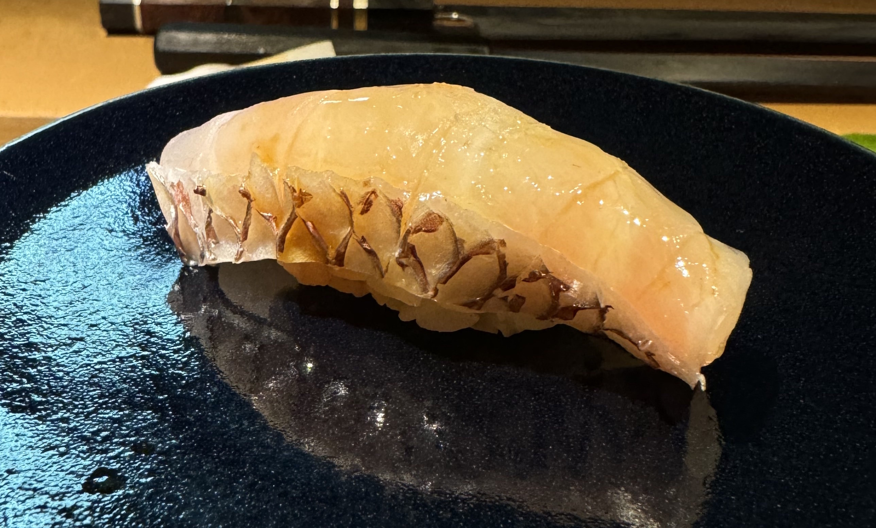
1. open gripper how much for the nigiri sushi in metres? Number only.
0.027
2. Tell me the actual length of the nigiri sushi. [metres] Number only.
0.070
